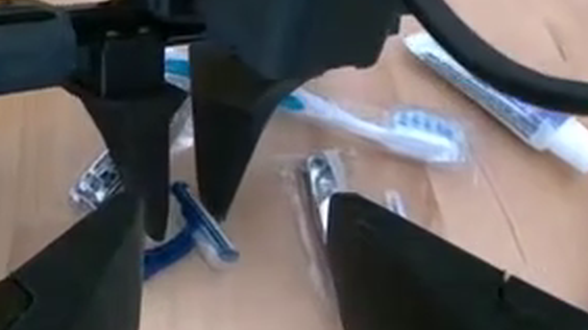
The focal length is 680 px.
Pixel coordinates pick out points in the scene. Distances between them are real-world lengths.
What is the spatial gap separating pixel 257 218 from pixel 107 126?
0.09 metres

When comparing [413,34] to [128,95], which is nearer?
[128,95]

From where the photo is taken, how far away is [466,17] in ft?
1.24

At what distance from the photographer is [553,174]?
13.10 inches

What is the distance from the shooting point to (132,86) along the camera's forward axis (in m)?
0.21

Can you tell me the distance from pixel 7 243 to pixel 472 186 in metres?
0.20

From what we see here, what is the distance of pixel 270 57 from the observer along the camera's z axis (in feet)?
0.57

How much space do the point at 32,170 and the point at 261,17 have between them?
158 millimetres

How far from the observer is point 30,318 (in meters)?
0.07

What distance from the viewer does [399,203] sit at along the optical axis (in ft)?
1.01

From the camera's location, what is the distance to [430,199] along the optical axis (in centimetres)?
31.3

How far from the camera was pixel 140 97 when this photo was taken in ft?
0.70

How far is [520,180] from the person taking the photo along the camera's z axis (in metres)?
0.33

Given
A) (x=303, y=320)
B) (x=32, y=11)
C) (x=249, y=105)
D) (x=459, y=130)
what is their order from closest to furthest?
(x=32, y=11) → (x=249, y=105) → (x=303, y=320) → (x=459, y=130)

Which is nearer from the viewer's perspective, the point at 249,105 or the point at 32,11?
the point at 32,11

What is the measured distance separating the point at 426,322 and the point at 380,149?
0.24 metres

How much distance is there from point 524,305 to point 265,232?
218mm

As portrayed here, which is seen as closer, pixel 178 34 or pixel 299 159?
pixel 178 34

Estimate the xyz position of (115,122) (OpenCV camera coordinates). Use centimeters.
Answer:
(-5.8, -1.4, 21.5)

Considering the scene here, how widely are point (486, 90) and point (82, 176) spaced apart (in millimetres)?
190

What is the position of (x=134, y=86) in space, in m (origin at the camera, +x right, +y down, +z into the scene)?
(-0.051, -0.025, 0.211)

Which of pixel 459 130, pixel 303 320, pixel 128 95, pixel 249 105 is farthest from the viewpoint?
pixel 459 130

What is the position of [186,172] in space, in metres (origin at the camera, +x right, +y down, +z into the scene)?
(-0.047, 0.003, 0.295)
